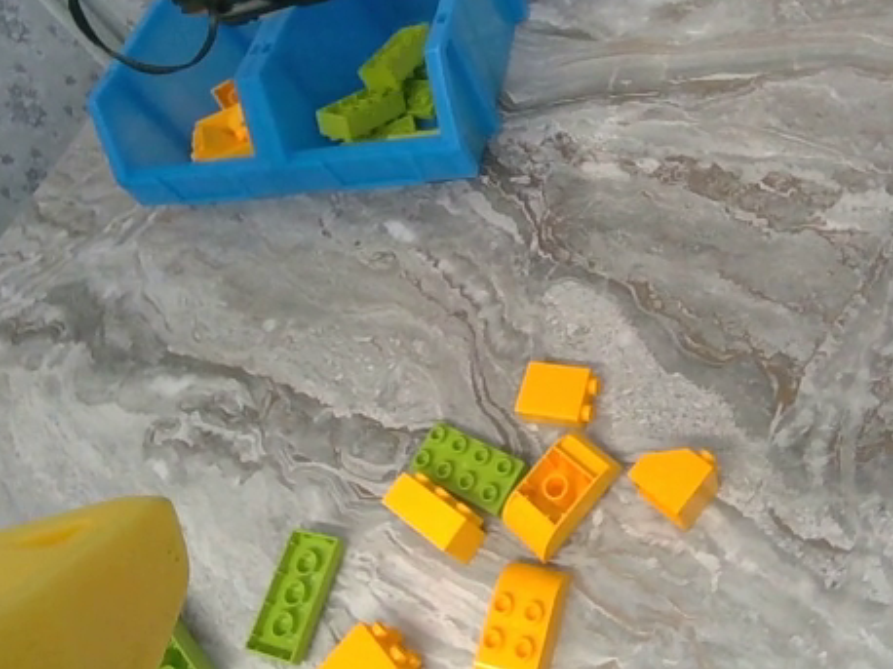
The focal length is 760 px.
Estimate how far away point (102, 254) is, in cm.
65.3
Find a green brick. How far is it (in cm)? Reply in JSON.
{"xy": [184, 660], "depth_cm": 39.4}
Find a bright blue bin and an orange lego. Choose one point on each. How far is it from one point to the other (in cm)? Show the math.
Bright blue bin: pixel (340, 32), depth ≈ 63.3 cm
Orange lego: pixel (527, 607), depth ≈ 36.0 cm
Difference across the image ≈ 38.4 cm
Depth difference = 63.3 - 36.0 = 27.3 cm
Total distance = sqrt(difference across the image^2 + depth difference^2) = sqrt(38.4^2 + 27.3^2) = 47.1 cm
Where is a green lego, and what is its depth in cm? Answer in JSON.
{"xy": [301, 586], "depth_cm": 41.2}
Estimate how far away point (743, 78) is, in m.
0.553
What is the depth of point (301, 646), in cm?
39.3
